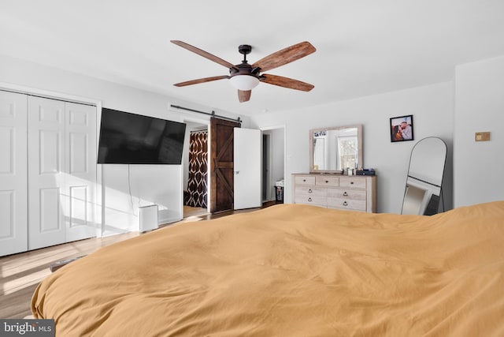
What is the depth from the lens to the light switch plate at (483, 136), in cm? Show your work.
Edges: (474, 137), (490, 136)
Physical span parallel to the image plane ≈ 18.8 cm
Span in pixels = √((490 - 474)² + (137 - 136)²) = 16 px
Focal length ≈ 250 px
Distance from the camera = focal length · physical span / span in pixels = 250 · 18.8 / 16 = 293.8 cm
